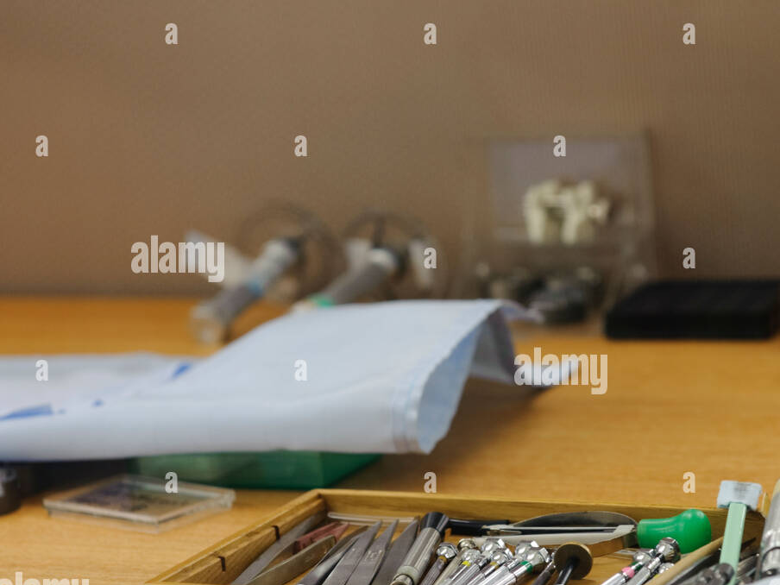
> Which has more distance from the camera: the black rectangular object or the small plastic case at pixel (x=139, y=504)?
the black rectangular object
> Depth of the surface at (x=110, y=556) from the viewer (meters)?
0.93 m
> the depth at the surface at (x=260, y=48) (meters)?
1.56 m
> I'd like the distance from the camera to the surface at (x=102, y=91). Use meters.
1.62 m
